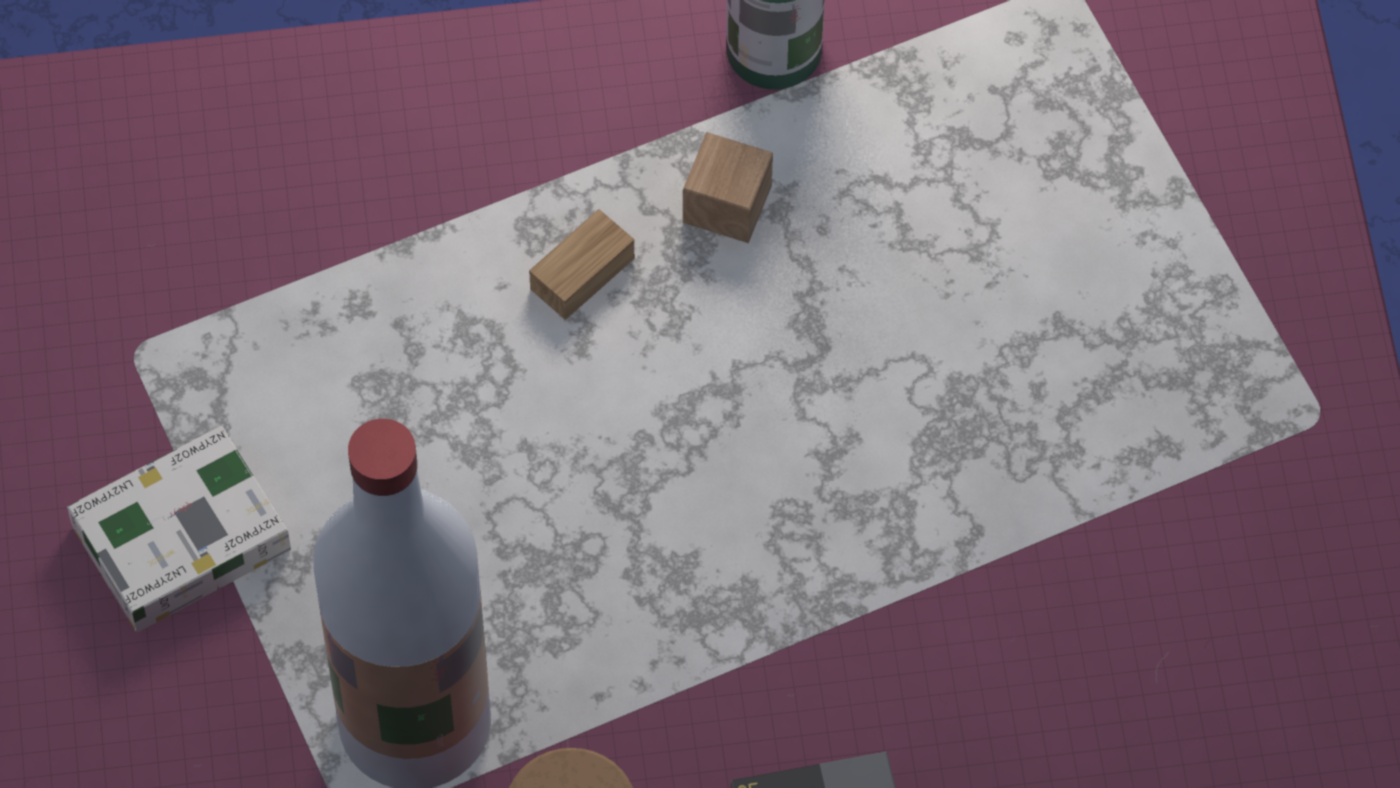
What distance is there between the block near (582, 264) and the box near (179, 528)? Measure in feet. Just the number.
0.8

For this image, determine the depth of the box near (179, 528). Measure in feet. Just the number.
7.8

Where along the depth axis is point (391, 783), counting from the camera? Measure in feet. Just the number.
7.7

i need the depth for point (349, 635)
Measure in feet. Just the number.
7.2

